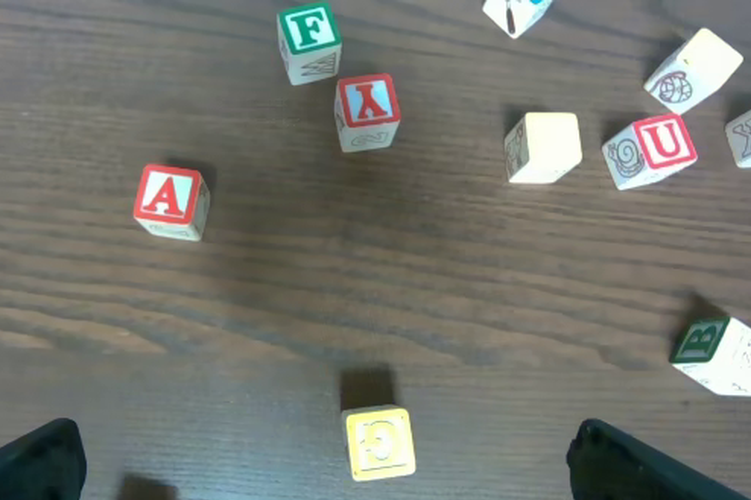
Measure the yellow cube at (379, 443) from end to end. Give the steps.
Real size ≈ 3.2 cm
Edge pixels: (374, 408), (384, 477)
Size in the image = √((384 − 374)² + (477 − 408)²) = 70 px
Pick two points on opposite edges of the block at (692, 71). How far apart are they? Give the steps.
Real size ≈ 3.2 cm
Edge pixels: (674, 53), (713, 92)
Size in the image = √((713 − 674)² + (92 − 53)²) = 55 px
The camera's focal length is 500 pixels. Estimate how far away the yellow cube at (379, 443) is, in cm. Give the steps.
Depth = focal length × real size / size in the image = 500 × 3.2 / 70 = 22.9 cm
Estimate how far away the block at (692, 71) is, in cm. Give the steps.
Depth = focal length × real size / size in the image = 500 × 3.2 / 55 = 29.1 cm
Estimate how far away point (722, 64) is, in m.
0.28
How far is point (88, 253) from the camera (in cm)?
27.2
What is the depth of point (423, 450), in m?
0.26
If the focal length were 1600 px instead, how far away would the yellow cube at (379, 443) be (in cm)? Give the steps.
Depth = focal length × real size / size in the image = 1600 × 3.2 / 70 = 73.1 cm
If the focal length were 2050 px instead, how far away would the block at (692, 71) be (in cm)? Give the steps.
Depth = focal length × real size / size in the image = 2050 × 3.2 / 55 = 119.3 cm
